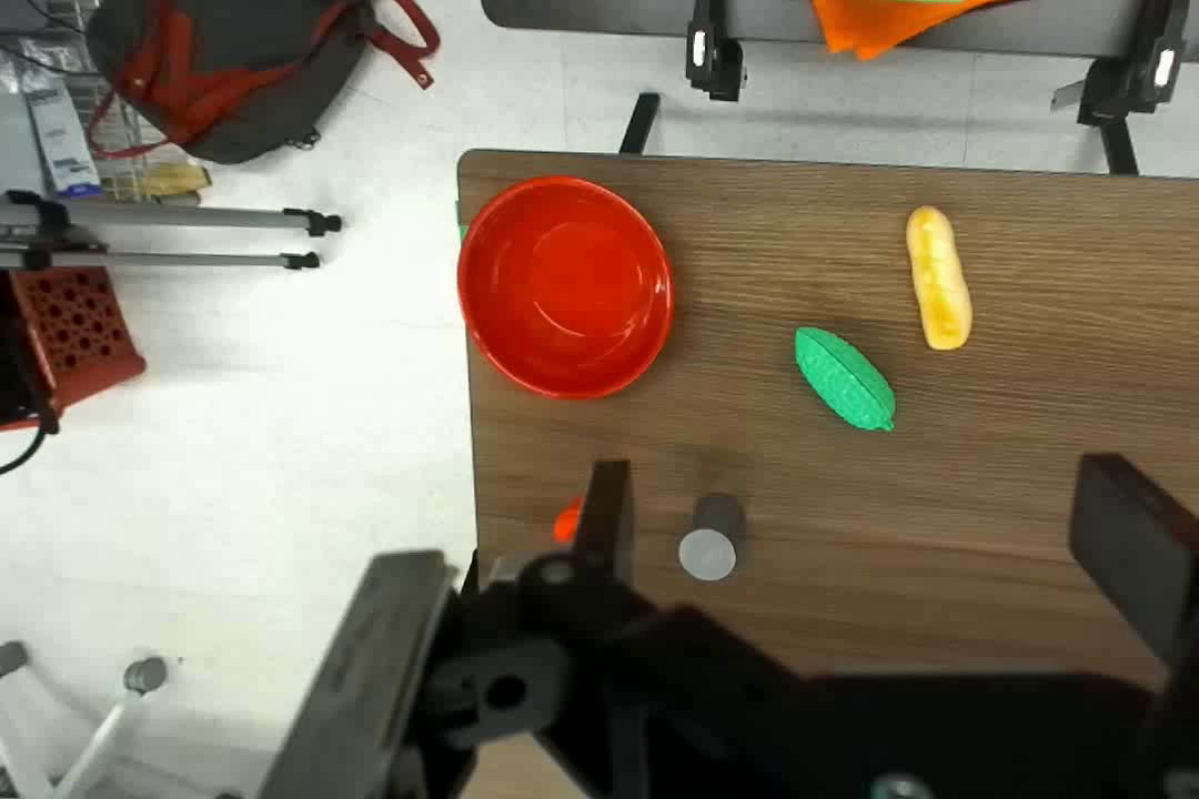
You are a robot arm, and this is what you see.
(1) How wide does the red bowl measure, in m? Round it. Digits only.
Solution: 0.16
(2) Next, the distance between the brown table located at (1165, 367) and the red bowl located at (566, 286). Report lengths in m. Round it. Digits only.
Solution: 0.44
